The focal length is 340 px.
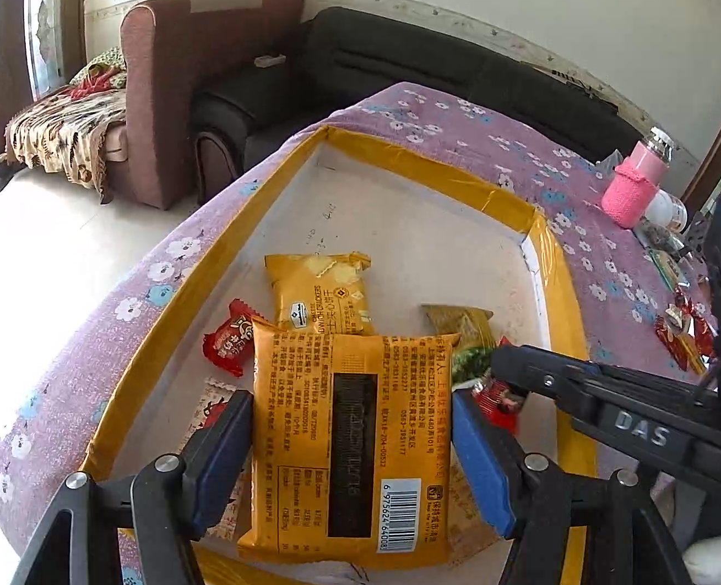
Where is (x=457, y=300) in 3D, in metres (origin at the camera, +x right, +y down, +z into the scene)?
(0.070, 0.006, 0.238)

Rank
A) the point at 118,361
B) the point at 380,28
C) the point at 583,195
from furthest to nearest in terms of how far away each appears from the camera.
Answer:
the point at 380,28 → the point at 583,195 → the point at 118,361

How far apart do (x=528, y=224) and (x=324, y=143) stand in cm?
20.4

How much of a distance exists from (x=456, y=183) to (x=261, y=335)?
0.25m

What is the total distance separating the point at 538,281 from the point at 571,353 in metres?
0.09

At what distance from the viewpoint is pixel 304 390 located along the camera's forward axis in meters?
0.10

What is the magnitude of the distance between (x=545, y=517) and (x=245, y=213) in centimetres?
19.8

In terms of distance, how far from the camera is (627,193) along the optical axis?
1.345 ft

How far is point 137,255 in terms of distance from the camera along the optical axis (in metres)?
1.12

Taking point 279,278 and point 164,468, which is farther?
point 279,278

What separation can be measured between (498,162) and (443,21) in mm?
1384

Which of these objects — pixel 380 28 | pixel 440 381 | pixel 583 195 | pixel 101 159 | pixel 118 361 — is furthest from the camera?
pixel 380 28

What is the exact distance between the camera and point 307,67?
4.274ft

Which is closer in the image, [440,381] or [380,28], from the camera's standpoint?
[440,381]

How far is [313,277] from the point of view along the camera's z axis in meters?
0.18

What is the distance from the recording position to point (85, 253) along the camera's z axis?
1.06 metres

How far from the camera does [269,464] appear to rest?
0.299ft

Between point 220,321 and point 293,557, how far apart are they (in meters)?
0.12

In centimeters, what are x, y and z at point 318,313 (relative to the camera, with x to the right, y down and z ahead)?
(-2.1, 1.1, 16.8)

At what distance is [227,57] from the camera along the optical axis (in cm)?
105.6

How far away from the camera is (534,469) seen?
0.217ft

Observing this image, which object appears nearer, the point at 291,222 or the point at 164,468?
the point at 164,468

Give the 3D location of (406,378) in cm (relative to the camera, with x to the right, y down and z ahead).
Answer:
(1.5, 2.7, 10.5)
